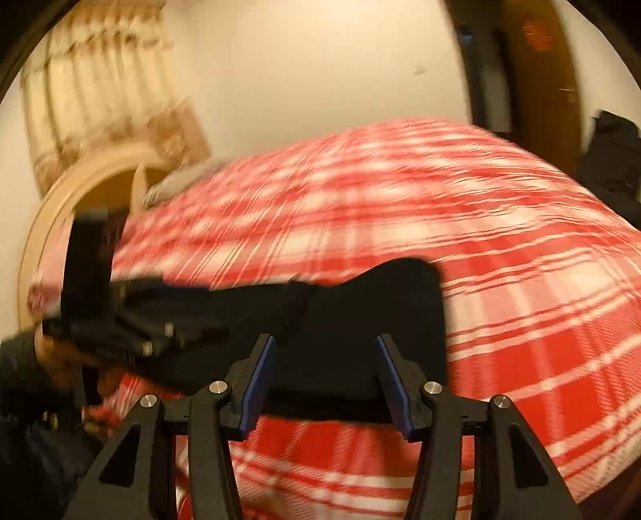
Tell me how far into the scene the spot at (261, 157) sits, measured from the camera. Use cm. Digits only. 126.8
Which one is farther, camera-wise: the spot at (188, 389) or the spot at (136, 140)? spot at (136, 140)
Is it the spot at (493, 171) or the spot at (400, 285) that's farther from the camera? spot at (493, 171)
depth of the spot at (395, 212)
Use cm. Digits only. 37.3
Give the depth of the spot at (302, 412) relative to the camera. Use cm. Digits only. 15.6
